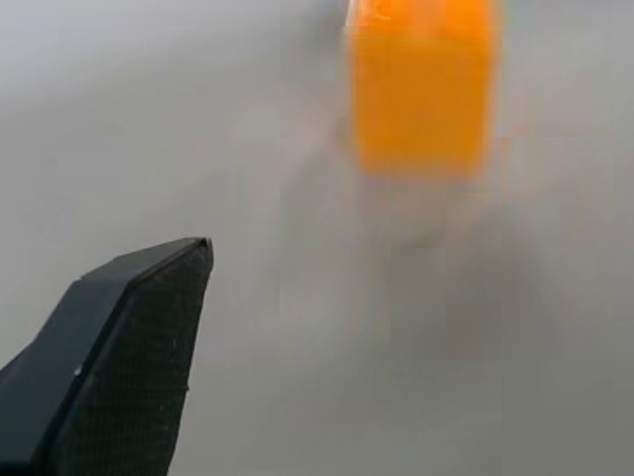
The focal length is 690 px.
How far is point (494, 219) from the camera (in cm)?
16.3
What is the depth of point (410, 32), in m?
0.158
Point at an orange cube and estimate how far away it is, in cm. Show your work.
Position in the image: (403, 28)
Endpoints: (350, 60), (494, 60)
Span in the image = 494 - 350 = 144 px
Actual span ≈ 3.4 cm
Depth = focal length * actual span / span in the image = 690 * 3.4 / 144 = 16.3 cm
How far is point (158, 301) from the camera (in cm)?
7.9
